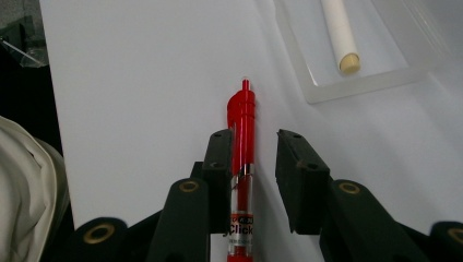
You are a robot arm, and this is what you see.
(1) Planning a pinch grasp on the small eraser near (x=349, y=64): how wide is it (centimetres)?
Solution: 1.0
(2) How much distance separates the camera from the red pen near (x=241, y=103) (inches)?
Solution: 5.3
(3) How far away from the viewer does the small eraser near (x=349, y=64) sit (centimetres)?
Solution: 13.6
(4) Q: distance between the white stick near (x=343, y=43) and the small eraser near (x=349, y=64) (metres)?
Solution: 0.016
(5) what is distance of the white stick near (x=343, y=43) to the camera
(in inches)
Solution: 5.6
